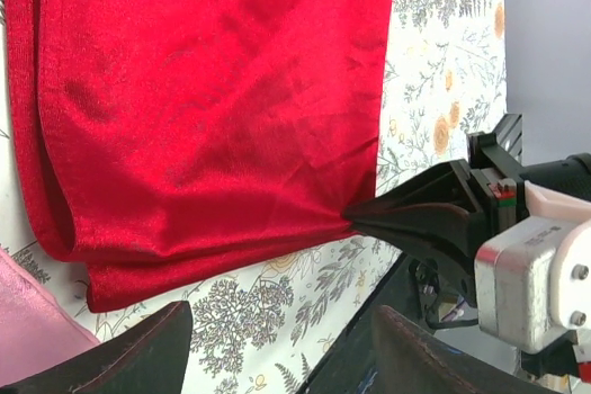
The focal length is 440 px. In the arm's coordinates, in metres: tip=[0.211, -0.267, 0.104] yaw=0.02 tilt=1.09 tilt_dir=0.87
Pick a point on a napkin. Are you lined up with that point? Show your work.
Napkin: pixel (215, 122)
Where the gripper would land, going straight down: (153, 286)
Offset right in the picture ≈ 0.042 m
Offset up in the picture ≈ 0.075 m
Picture right, in the arm's axes = (cos(yaw), sin(yaw)) = (cos(0.02), sin(0.02)) = (1.000, 0.020)
Picture up, in the arm's axes = (-sin(yaw), cos(yaw)) = (-0.020, 1.000)
Move = offset right × picture right + offset up × picture up = 0.042 × (1.000, 0.020) + 0.075 × (-0.020, 1.000) = (0.041, 0.076) m
Target = tip + move = (0.211, -0.267) + (0.041, 0.076) = (0.252, -0.191) m
Length of the move = √(0.041² + 0.076²) = 0.086 m
Lined up (within 0.02 m)? 0.086 ≥ 0.02, so no
